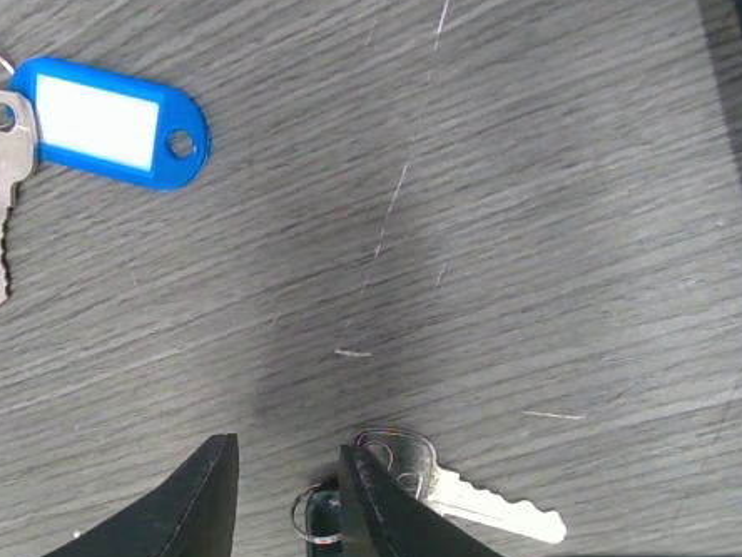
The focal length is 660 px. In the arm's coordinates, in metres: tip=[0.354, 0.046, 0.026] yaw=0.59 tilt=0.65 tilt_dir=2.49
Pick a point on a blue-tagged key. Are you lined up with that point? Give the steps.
Blue-tagged key: pixel (92, 111)
Spot straight below the gripper: (296, 441)
Error right in the image ≈ -0.045 m
Error up in the image ≈ 0.075 m
Image right, in the arm's axes = (cos(yaw), sin(yaw)) = (cos(0.59), sin(0.59)) = (0.831, 0.556)
Image up, in the arm's axes = (-sin(yaw), cos(yaw)) = (-0.556, 0.831)
Move = error right × image right + error up × image up = -0.045 × (0.831, 0.556) + 0.075 × (-0.556, 0.831) = (-0.079, 0.037) m
New position = tip + move = (0.354, 0.046) + (-0.079, 0.037) = (0.275, 0.083) m
Distance to move = √((-0.079)² + 0.037²) = 0.087 m
Lined up (within 0.02 m)? 0.087 ≥ 0.02, so no
